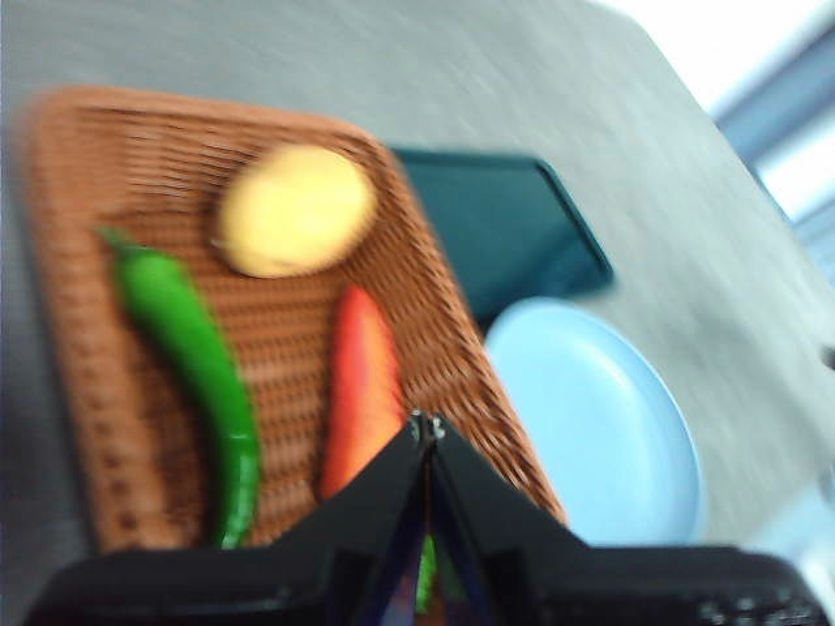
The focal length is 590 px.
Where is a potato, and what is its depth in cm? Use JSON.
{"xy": [300, 208], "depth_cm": 30.1}
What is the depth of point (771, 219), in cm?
89.1
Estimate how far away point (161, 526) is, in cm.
20.5
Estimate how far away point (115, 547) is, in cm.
19.1
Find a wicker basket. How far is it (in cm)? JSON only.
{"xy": [140, 162], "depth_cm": 30.8}
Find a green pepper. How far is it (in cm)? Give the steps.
Pixel: (161, 299)
Opposite edges: (147, 248), (250, 520)
Size in the image = sqrt((250 - 147)^2 + (520 - 248)^2) = 291 px
Actual size: about 13.1 cm
Distance = focal length * actual size / size in the image = 590 * 13.1 / 291 = 26.6 cm
